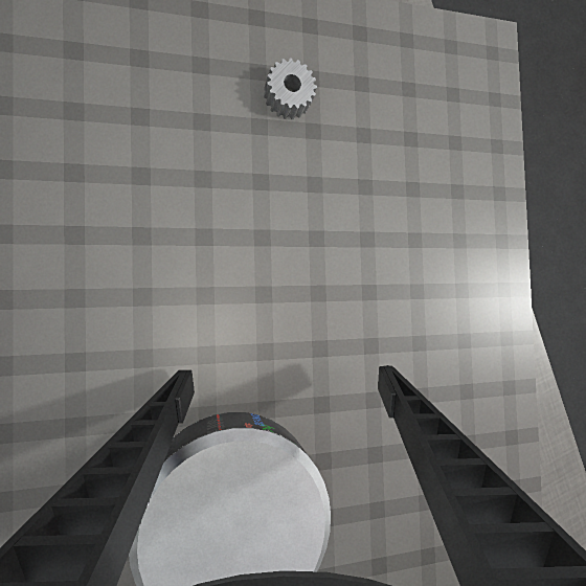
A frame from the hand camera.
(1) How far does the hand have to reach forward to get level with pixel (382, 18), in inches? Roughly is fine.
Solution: 4 inches.
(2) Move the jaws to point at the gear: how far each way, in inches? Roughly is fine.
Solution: Right by 0 inches, then up by 5 inches.
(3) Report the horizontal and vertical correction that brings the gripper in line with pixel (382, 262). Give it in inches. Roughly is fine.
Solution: Right by 2 inches, then up by 2 inches.
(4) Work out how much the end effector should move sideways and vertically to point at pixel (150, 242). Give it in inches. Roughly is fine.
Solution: Left by 3 inches, then up by 2 inches.
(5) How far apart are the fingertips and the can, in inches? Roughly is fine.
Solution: 2 inches.
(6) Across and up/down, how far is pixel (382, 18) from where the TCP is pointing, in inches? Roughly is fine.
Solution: Right by 2 inches, then up by 7 inches.
